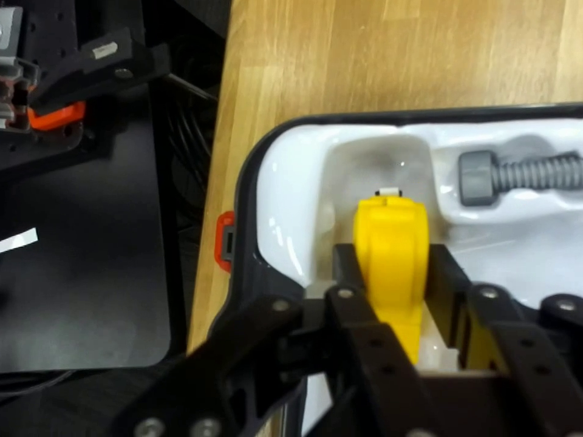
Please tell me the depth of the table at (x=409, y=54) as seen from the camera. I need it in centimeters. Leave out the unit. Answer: 21.0
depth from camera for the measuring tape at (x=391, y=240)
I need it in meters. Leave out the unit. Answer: 0.158
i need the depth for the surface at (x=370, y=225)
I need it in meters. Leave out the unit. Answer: 0.163
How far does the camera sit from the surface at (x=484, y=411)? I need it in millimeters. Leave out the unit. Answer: 84
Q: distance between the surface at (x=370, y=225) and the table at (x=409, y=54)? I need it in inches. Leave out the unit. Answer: 3.8
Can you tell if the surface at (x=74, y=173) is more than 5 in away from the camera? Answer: Yes.
